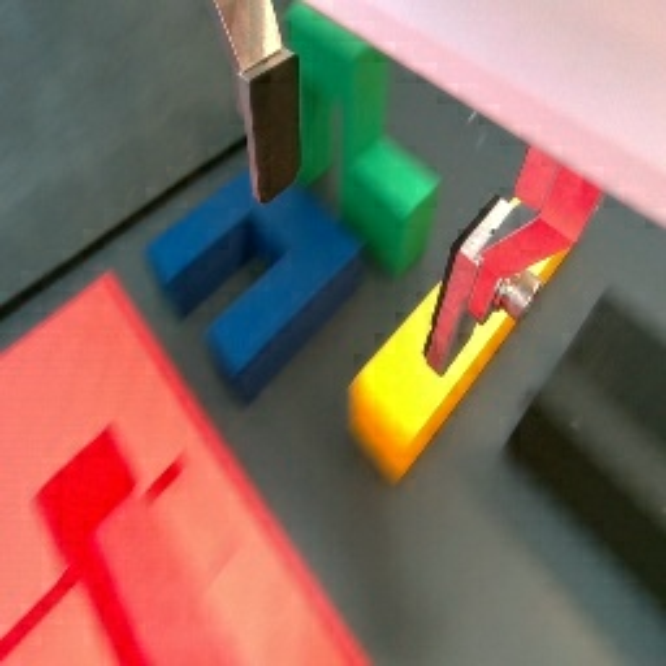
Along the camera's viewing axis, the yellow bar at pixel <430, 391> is 20.3 centimetres out.
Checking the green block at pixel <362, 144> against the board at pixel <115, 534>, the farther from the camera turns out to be the green block.
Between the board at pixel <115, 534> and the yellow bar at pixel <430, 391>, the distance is 16.8 centimetres.
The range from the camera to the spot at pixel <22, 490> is 16.7 centimetres.
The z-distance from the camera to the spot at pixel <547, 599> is 19.4 centimetres.
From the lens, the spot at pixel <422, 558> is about 20.4 centimetres away.
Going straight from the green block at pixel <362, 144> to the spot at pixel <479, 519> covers 18.5 centimetres.
